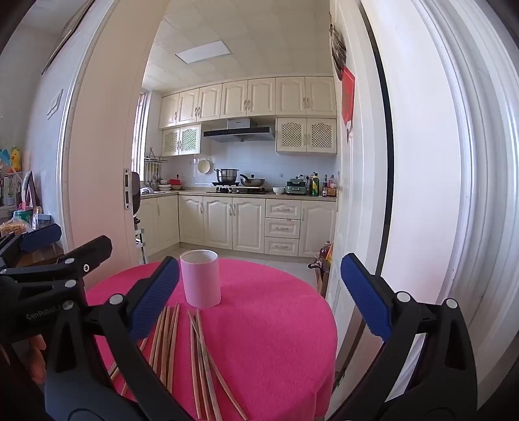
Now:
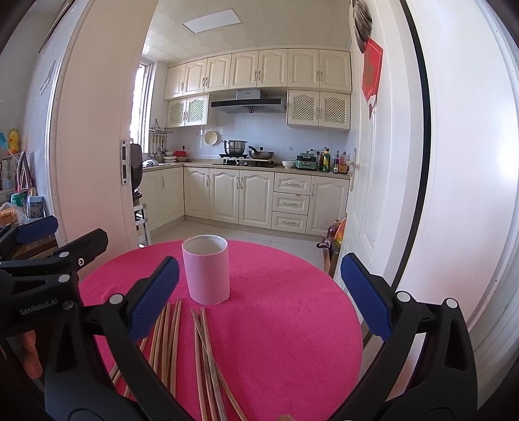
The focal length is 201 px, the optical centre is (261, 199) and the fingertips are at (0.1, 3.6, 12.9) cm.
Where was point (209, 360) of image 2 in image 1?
[201, 347]
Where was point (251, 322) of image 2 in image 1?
[238, 321]
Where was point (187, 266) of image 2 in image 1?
[185, 274]
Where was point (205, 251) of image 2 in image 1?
[200, 261]
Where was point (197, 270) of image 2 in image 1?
[192, 277]
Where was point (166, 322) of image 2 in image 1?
[166, 323]
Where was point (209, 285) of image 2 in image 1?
[203, 290]
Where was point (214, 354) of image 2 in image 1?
[206, 344]
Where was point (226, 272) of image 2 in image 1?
[217, 280]
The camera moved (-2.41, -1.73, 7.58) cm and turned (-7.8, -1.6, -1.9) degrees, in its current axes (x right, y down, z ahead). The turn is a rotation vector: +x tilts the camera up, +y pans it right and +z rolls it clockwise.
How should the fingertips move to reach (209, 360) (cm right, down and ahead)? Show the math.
In image 1: (201, 347)
Lens distortion: too large to triangulate
Depth ~ 19.4 cm
Right of the camera ~ -6.9 cm
Down from the camera ~ 21.3 cm
Offset = (right, down, depth) - fingertips = (-6.9, 21.3, 19.4) - (0.1, 3.6, 12.9) = (-7.0, 17.7, 6.5) cm
Would the fingertips close on that exact spot? no
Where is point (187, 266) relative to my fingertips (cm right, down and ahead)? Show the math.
In image 1: (185, 274)
Lens distortion: too large to triangulate
Depth ~ 29.6 cm
Right of the camera ~ -11.8 cm
Down from the camera ~ 10.8 cm
Offset = (right, down, depth) - fingertips = (-11.8, 10.8, 29.6) - (0.1, 3.6, 12.9) = (-11.9, 7.2, 16.7) cm
Would the fingertips close on that exact spot? no
